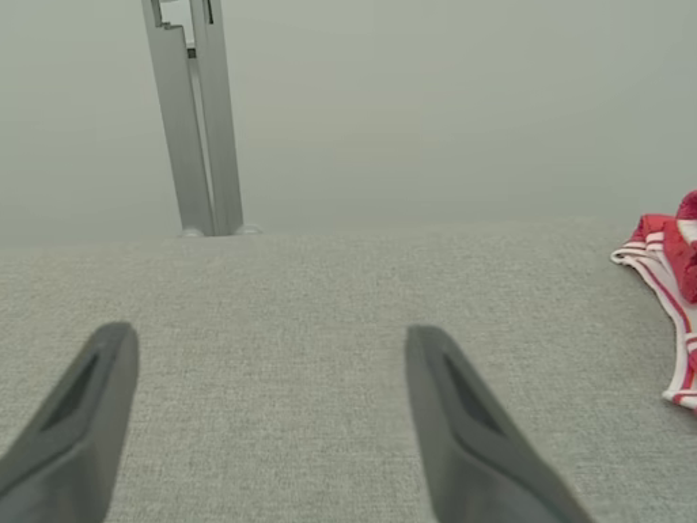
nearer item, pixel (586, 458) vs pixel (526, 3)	pixel (586, 458)
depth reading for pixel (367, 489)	26 cm
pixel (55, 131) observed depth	72 cm
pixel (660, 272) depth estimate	39 cm
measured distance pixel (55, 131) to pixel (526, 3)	51 cm
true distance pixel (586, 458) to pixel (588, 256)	18 cm
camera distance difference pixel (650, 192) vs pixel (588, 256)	35 cm
